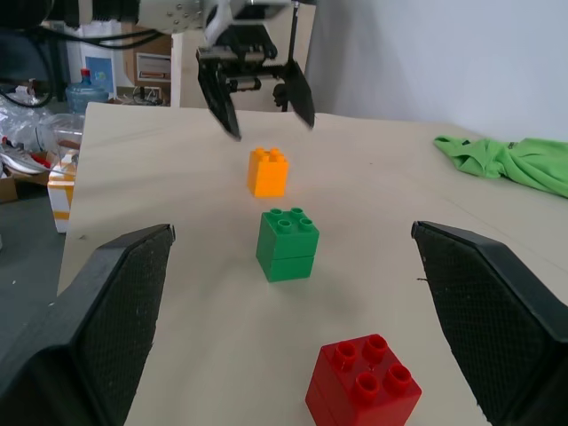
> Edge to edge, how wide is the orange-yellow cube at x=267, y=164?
I'd say 1.5 inches.
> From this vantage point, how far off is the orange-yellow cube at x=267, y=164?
Roughly 13.3 inches.
